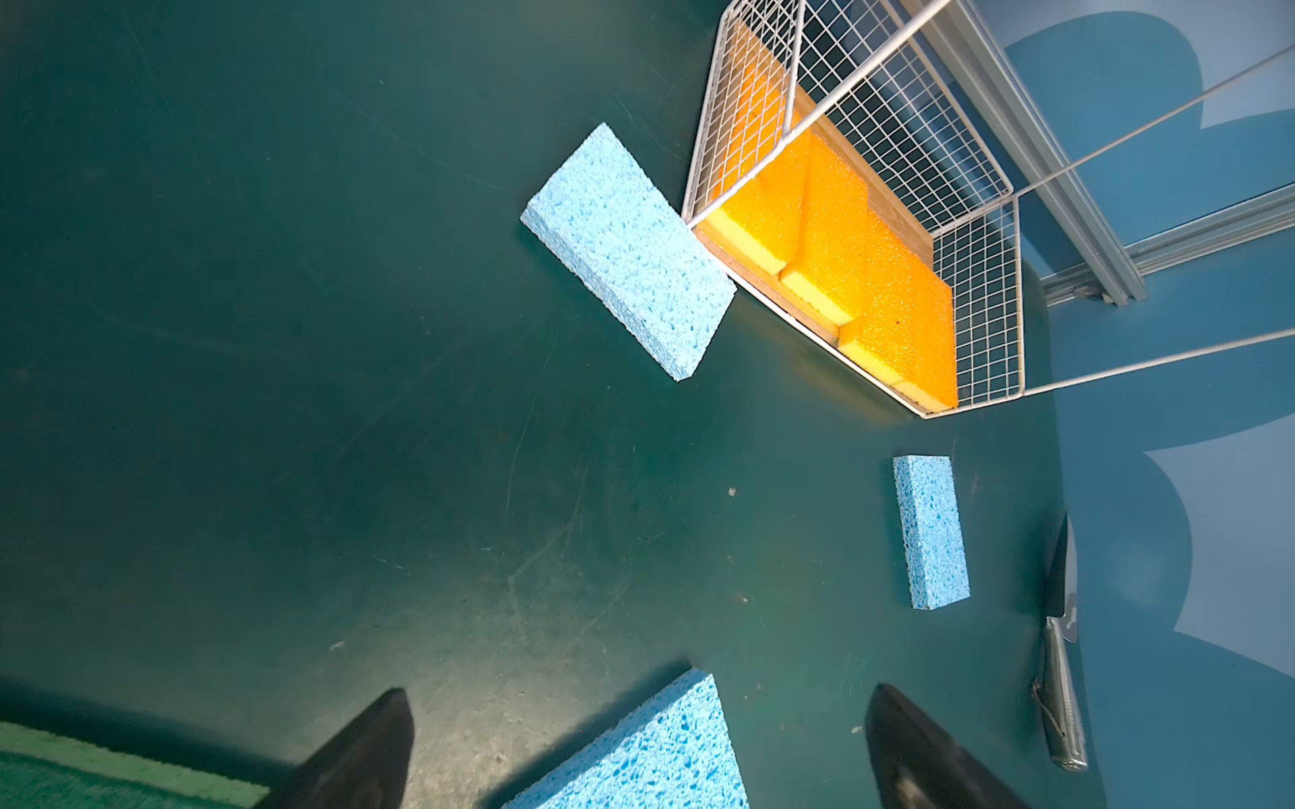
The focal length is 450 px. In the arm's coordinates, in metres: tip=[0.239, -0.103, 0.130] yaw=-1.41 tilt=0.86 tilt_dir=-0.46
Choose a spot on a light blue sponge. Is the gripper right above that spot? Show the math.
Light blue sponge: pixel (924, 473)
Where the gripper would land: (485, 607)
Offset right in the image ≈ 0.356 m
Offset up in the image ≈ 0.071 m
Image right, in the arm's axes = (cos(yaw), sin(yaw)) = (cos(-1.41), sin(-1.41)) = (0.160, -0.987)
Image up, in the arm's axes = (-sin(yaw), cos(yaw)) = (0.987, 0.160)
Move = offset right * image right + offset up * image up = 0.356 * (0.160, -0.987) + 0.071 * (0.987, 0.160) = (0.127, -0.340) m
Goal = tip + move = (0.239, -0.103) + (0.127, -0.340) = (0.366, -0.443) m
Distance to move = sqrt(0.127^2 + (-0.340)^2) = 0.363 m
Lined up (within 0.02 m)? 0.363 >= 0.02, so no
